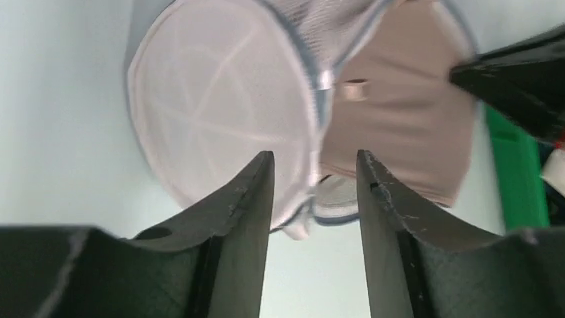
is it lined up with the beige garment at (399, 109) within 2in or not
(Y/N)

N

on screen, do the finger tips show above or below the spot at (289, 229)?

In the image, the finger tips are above the spot at (289, 229).

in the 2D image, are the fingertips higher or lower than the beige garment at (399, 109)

The fingertips are lower in the 2D image.

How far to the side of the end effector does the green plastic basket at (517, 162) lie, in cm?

From here, 21.0cm right.

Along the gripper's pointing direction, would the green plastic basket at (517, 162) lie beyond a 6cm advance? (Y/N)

Y

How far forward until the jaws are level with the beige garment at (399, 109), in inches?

Roughly 3.7in ahead of the tips.

